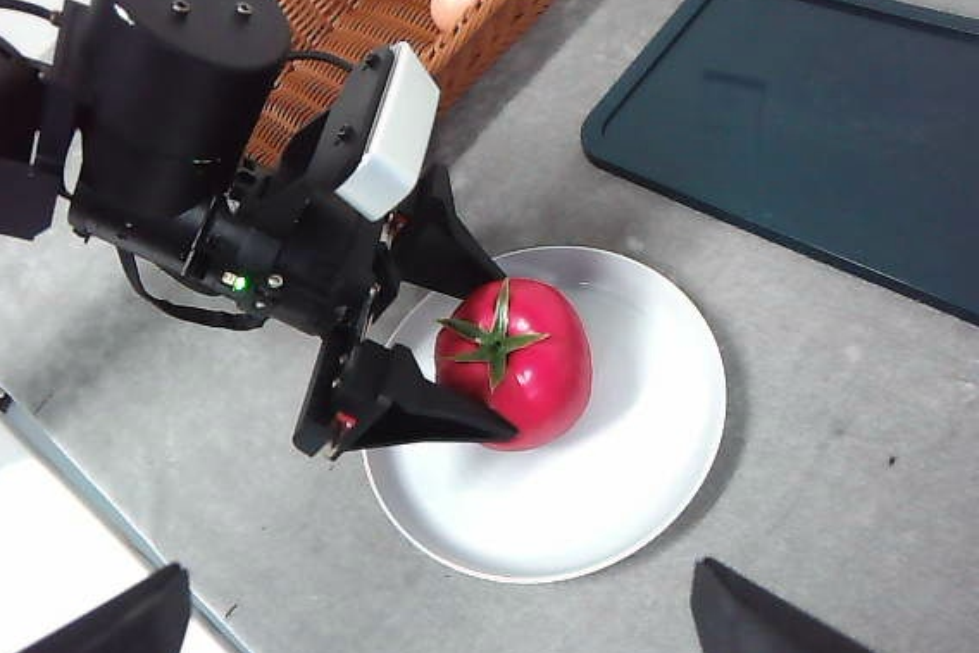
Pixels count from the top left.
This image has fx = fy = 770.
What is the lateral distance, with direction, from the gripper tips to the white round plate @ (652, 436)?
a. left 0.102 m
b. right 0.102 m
b.
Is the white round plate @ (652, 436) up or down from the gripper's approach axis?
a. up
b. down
b.
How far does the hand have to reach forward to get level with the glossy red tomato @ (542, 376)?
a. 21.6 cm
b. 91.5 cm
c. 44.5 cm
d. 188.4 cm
a.
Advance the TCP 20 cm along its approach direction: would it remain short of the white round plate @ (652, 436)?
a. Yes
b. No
a.
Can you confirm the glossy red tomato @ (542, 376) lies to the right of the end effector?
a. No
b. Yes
b.
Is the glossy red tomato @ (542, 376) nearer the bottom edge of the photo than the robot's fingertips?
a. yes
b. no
b.
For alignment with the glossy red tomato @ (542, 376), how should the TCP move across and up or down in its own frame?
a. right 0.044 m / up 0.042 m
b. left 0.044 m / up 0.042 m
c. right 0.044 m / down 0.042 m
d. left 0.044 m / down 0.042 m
c.
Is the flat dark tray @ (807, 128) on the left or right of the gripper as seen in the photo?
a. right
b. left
a.
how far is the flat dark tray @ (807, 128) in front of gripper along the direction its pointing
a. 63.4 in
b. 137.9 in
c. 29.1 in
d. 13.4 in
d.
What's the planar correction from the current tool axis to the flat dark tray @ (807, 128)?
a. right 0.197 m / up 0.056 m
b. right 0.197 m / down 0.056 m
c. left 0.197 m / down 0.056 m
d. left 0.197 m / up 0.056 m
a.
